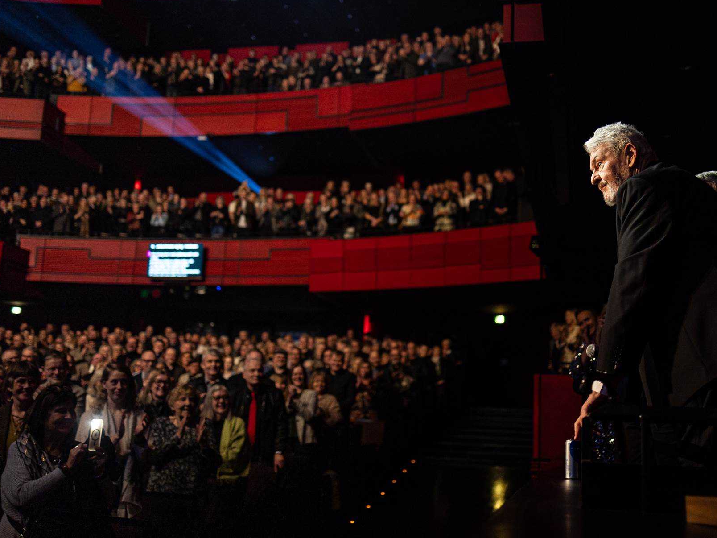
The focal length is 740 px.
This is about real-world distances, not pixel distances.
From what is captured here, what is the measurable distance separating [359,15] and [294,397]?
1489cm

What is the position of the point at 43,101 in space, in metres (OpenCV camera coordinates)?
(-7.74, -4.11, 18.07)

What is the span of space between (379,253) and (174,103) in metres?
7.41

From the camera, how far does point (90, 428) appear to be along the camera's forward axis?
3.74m

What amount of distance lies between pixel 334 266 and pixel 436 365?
15.5ft

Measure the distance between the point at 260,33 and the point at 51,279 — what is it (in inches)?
361

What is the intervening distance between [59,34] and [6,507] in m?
19.4

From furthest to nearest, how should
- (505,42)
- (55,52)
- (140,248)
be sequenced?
(55,52) → (140,248) → (505,42)

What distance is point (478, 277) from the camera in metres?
14.1

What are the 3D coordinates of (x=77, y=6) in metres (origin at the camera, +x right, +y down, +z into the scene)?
(-7.25, -6.79, 18.97)

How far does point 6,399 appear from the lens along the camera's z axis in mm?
4758

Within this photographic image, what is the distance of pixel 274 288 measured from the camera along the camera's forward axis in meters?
17.6

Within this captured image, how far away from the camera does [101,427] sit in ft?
12.5

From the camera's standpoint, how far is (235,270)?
17.0m

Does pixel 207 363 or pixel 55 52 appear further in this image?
pixel 55 52

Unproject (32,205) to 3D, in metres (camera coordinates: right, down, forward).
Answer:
(-7.87, -1.54, 17.77)

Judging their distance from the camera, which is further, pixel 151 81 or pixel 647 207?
pixel 151 81

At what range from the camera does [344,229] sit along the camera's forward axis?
16.0 meters

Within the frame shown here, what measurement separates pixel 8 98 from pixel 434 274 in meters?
11.5

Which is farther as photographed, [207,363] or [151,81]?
[151,81]

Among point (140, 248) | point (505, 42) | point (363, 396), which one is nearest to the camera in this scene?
point (505, 42)

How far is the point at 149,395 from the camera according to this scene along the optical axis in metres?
5.56

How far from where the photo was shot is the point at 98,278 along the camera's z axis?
1742 cm
